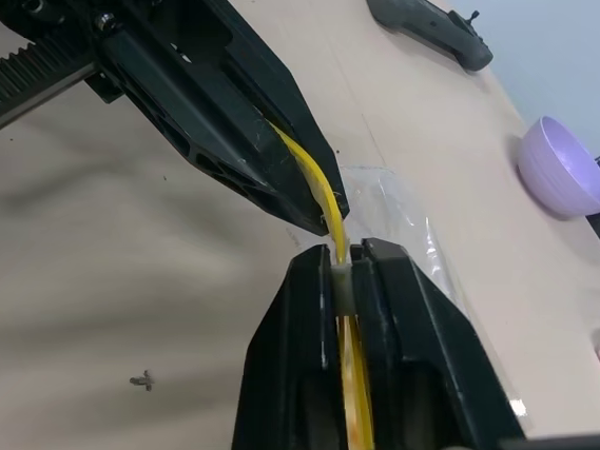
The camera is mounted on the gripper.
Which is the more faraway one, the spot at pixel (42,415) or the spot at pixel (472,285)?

spot at pixel (472,285)

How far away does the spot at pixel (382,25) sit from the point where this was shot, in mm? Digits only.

473

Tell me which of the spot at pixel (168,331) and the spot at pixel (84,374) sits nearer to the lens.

spot at pixel (84,374)

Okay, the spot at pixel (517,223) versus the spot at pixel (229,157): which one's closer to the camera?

spot at pixel (229,157)

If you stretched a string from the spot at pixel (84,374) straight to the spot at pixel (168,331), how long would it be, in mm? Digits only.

33

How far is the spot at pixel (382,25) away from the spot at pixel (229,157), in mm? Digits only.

435

